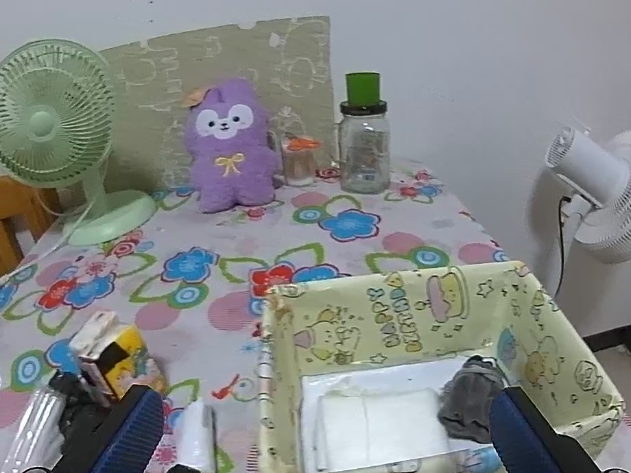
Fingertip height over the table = 17 cm
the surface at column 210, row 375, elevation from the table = 0 cm
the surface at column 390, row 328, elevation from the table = 6 cm
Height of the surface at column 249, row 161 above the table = 7 cm
